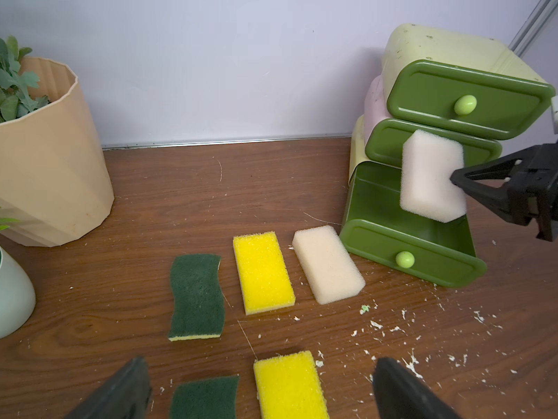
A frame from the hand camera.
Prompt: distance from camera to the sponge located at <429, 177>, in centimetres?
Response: I'd say 32.7 cm.

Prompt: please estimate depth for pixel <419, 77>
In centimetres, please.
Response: 35.4 cm or so.

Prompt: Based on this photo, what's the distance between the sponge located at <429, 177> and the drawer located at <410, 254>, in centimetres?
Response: It comes to 11.0 cm.

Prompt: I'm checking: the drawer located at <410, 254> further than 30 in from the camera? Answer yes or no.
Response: No.

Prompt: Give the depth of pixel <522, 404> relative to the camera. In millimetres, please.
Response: Maybe 298 mm.

